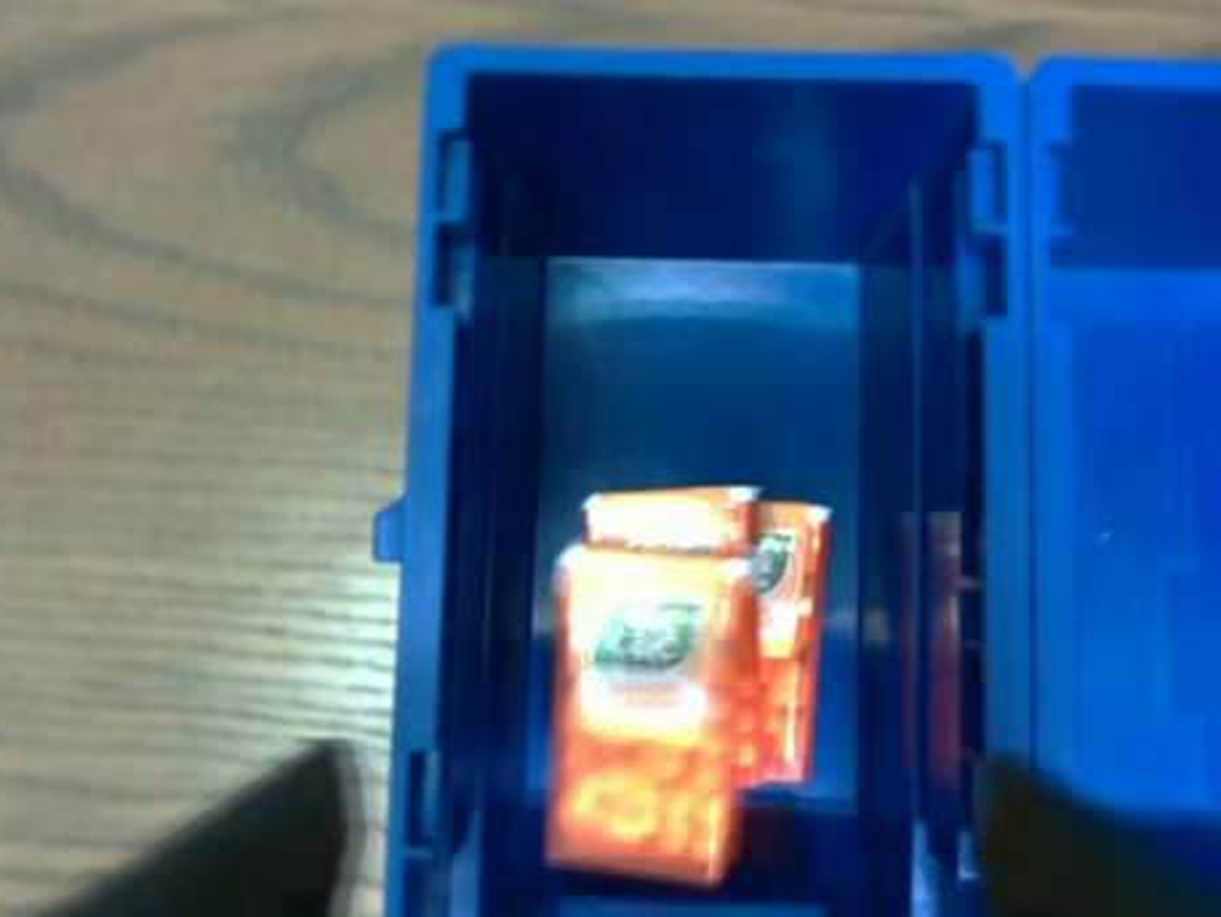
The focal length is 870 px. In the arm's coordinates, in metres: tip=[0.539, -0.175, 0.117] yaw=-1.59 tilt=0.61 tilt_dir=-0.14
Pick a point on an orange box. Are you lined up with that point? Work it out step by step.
Orange box: pixel (657, 609)
Where the gripper would land if lowered straight down: (642, 712)
Error right in the picture ≈ 0.003 m
Error up in the picture ≈ 0.021 m
Picture right, in the arm's axes = (cos(yaw), sin(yaw)) = (cos(-1.59), sin(-1.59)) = (-0.019, -1.000)
Picture up, in the arm's axes = (-sin(yaw), cos(yaw)) = (1.000, -0.019)
Move = error right · picture right + error up · picture up = 0.003 · (-0.019, -1.000) + 0.021 · (1.000, -0.019) = (0.021, -0.003) m
Goal = tip + move = (0.539, -0.175) + (0.021, -0.003) = (0.560, -0.178) m
Length of the move = √(0.021² + (-0.003)²) = 0.021 m
Lined up (within 0.02 m)? 0.021 ≥ 0.02, so no
